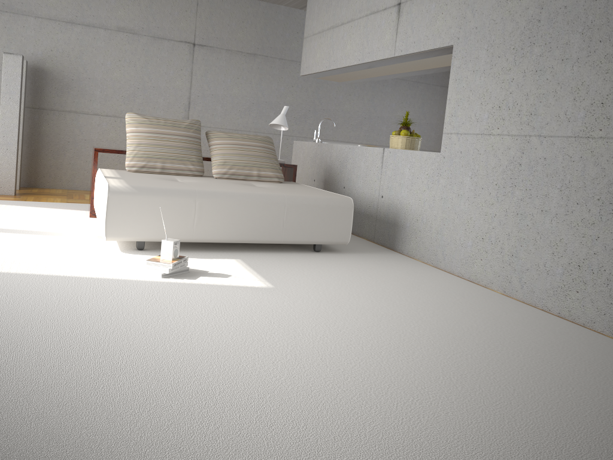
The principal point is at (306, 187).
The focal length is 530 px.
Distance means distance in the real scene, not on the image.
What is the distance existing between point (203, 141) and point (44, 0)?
2.86m

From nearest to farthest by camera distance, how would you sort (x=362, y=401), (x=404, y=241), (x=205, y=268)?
1. (x=362, y=401)
2. (x=205, y=268)
3. (x=404, y=241)

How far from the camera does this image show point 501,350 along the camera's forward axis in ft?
9.04

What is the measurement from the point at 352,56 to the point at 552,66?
9.80 feet

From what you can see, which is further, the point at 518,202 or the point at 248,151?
the point at 248,151

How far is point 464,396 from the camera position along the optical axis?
2163 mm

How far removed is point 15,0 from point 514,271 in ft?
22.8

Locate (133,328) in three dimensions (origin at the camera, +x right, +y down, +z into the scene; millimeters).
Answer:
(-830, 676, 2542)

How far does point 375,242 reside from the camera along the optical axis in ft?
18.5

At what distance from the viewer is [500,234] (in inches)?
158

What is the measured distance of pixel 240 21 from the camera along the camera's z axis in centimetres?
824

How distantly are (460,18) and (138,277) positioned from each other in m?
3.37

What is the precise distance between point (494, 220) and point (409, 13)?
2379 mm

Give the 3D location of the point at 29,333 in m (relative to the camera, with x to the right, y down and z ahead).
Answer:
(-1.23, 0.65, 2.35)

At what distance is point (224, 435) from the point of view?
1.71m

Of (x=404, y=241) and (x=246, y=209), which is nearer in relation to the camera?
(x=246, y=209)

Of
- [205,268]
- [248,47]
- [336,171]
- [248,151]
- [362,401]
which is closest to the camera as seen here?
[362,401]

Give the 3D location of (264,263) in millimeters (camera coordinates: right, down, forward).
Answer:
(-332, 599, 4163)

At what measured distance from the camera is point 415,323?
9.99ft

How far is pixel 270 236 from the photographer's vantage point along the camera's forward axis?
4536 mm

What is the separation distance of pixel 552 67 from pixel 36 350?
3529 mm

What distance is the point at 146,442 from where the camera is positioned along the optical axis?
64.0 inches

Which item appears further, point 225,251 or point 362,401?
point 225,251
